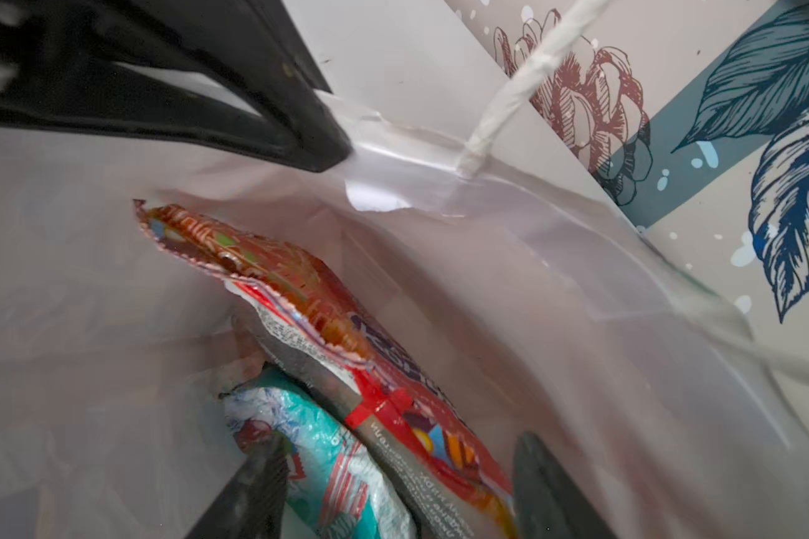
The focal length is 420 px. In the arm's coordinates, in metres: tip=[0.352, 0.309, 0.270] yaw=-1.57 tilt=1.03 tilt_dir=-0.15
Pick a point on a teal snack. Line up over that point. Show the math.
Teal snack: at (344, 498)
Spot straight below the gripper: (333, 472)
Error right in the image ≈ 0.007 m
Error up in the image ≈ -0.011 m
Image right, in the arm's axes = (cos(yaw), sin(yaw)) = (cos(-1.57), sin(-1.57)) = (0.001, -1.000)
Image up, in the arm's axes = (-sin(yaw), cos(yaw)) = (1.000, 0.001)
Move = error right × image right + error up × image up = 0.007 × (0.001, -1.000) + (-0.011) × (1.000, 0.001) = (-0.011, -0.007) m
New position = tip + move = (0.352, 0.309) + (-0.011, -0.007) = (0.341, 0.302) m
Length of the move = √((-0.011)² + (-0.007)²) = 0.013 m
Lined up already (within 0.02 m)? 0.013 < 0.02, so yes
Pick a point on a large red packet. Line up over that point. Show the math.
Large red packet: at (311, 320)
Spot straight below the gripper: (333, 472)
Error right in the image ≈ -0.023 m
Error up in the image ≈ 0.039 m
Image right, in the arm's axes = (cos(yaw), sin(yaw)) = (cos(-1.57), sin(-1.57)) = (0.001, -1.000)
Image up, in the arm's axes = (-sin(yaw), cos(yaw)) = (1.000, 0.001)
Move = error right × image right + error up × image up = -0.023 × (0.001, -1.000) + 0.039 × (1.000, 0.001) = (0.039, 0.023) m
New position = tip + move = (0.352, 0.309) + (0.039, 0.023) = (0.391, 0.332) m
Length of the move = √(0.039² + 0.023²) = 0.045 m
Lined up already (within 0.02 m)? 0.045 ≥ 0.02, so no
